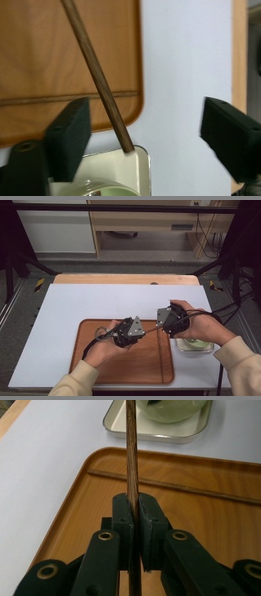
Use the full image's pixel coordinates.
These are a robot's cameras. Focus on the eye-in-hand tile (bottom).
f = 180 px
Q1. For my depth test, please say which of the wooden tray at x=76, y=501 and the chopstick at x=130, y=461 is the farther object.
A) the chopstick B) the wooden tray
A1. B

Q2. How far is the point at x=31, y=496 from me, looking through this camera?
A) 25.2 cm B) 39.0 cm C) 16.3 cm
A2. A

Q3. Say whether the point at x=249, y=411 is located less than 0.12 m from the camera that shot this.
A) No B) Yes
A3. A

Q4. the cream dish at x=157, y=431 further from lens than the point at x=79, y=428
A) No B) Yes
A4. A

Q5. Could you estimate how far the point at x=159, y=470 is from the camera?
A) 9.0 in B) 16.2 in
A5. A

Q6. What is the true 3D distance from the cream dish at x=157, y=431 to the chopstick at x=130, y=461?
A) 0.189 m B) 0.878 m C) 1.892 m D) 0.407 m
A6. A

